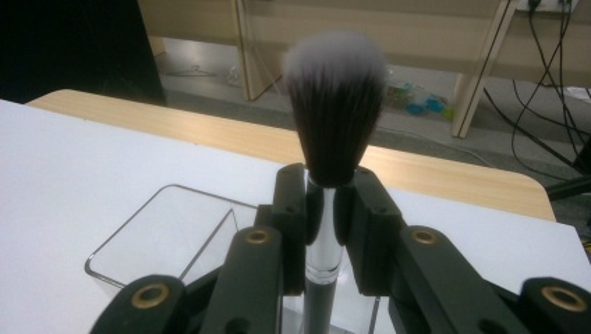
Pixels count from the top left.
point (287, 49) or point (85, 205) in front: point (85, 205)
camera range to point (62, 203): 307 mm
point (464, 78) depth value: 1528 mm
point (25, 35) z-depth: 1015 mm
point-to-point distance point (349, 178)–point (85, 205): 319 mm
viewer distance to point (349, 178): 85 mm
point (287, 49) to point (520, 266) straight line: 1496 mm
point (520, 266) depth: 244 mm
